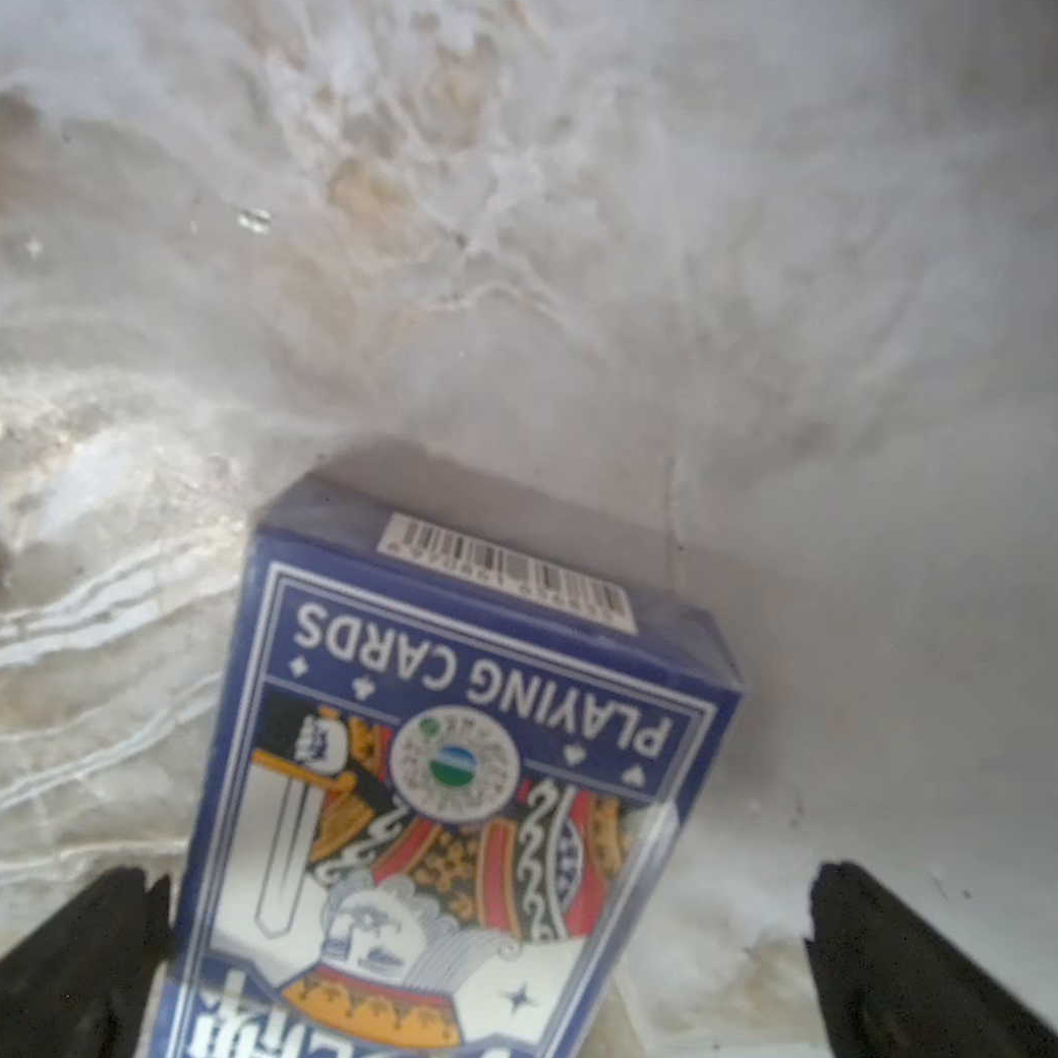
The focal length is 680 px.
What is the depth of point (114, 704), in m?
0.105
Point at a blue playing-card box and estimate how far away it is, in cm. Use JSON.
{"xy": [453, 800], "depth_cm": 8.6}
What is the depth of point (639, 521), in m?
0.093
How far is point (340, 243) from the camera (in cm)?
8.3
